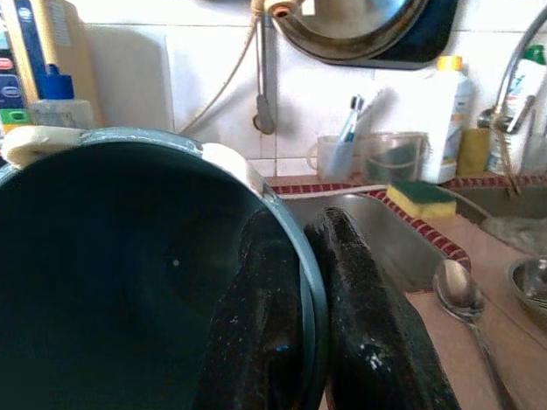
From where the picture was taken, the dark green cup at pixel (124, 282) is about 5.3 inches away.
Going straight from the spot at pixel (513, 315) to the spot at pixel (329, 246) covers 12.3 inches.
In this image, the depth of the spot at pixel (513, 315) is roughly 11.9 inches.
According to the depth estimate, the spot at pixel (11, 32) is 15.7 inches from the camera.
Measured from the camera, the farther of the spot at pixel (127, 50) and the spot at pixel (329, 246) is the spot at pixel (127, 50).
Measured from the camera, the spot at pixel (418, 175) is 25.8 inches away.
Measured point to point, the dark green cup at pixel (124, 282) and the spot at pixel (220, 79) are 21.3 inches apart.
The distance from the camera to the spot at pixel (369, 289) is 2.4 inches.
